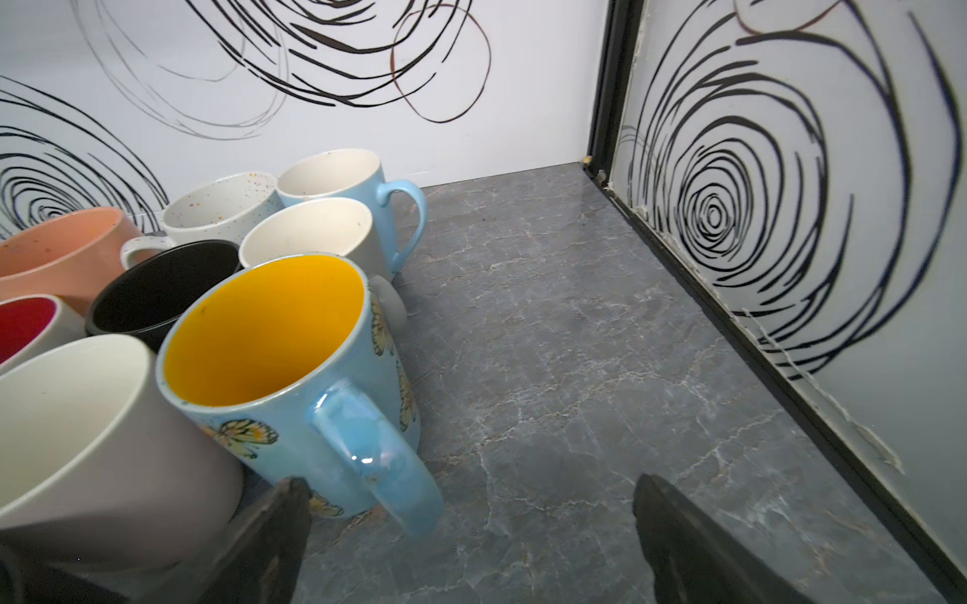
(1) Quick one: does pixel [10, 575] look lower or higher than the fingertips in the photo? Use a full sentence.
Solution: In the photo, pixel [10, 575] appears lower than the fingertips.
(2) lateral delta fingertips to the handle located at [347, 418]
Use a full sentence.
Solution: Measured left/right from the fingertips, the handle located at [347, 418] sits 0.043 m left.
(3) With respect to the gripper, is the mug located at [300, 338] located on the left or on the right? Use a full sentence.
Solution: For alignment with the mug located at [300, 338], the direction of travel is left.
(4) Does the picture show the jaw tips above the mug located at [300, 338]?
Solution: No.
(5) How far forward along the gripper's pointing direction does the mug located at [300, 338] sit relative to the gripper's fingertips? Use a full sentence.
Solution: Looking down the gripper's axis, the fingertips are behind the mug located at [300, 338] by 0.107 m.
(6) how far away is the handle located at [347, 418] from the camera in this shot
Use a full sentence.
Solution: Seen from the camera, the handle located at [347, 418] lies at a depth of 0.120 m.
